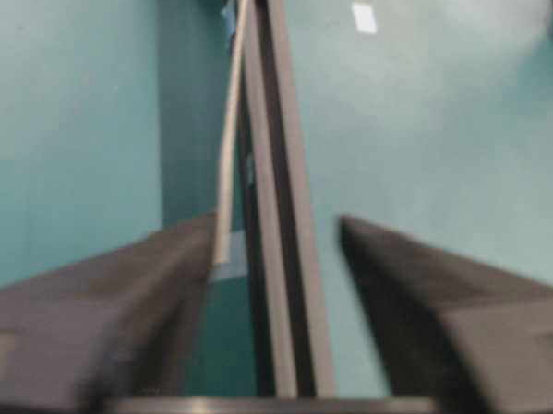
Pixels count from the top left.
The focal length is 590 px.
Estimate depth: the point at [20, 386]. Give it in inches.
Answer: 3.4 in
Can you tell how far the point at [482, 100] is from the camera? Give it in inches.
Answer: 12.1 in
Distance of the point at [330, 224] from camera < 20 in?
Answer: Yes
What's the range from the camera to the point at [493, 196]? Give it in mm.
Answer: 281 mm
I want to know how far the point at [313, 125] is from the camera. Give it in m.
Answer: 0.267 m
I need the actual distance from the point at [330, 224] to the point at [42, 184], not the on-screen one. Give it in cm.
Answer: 11.5 cm
